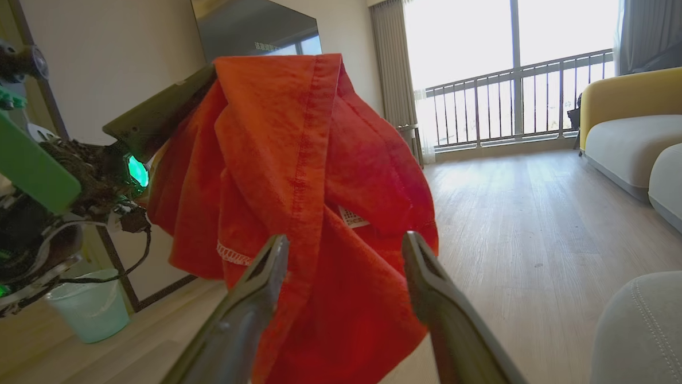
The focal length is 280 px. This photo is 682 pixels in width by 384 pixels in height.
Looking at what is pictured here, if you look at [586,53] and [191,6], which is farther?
[586,53]

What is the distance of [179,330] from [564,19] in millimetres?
3931

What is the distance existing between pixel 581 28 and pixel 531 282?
3.007 meters

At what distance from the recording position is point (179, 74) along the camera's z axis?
157.7 centimetres

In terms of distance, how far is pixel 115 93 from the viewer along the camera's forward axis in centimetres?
133.2

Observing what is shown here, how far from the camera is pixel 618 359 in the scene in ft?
1.241

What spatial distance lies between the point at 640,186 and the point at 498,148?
77.72 inches

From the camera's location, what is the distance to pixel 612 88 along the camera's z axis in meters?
1.981

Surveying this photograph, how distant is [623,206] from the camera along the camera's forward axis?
4.585 feet

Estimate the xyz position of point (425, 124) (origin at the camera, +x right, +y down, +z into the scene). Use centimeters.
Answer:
(102.6, -81.2, 346.1)

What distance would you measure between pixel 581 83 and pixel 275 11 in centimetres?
295.4

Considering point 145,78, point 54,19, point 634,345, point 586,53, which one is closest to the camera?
point 634,345

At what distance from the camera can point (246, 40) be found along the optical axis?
5.988 feet

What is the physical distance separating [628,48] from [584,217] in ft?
7.251

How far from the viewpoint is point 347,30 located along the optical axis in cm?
299.7

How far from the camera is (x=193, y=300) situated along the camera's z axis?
4.426 ft

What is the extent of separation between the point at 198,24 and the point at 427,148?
2.700m

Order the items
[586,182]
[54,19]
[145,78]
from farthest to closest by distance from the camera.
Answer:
[586,182] > [145,78] > [54,19]

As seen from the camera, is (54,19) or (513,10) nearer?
(54,19)

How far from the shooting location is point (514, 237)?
1328mm

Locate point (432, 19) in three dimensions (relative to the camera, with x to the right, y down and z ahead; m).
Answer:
(1.059, -1.994, 3.286)

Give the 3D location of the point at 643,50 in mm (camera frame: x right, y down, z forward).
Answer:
(2641, -1234, 2341)
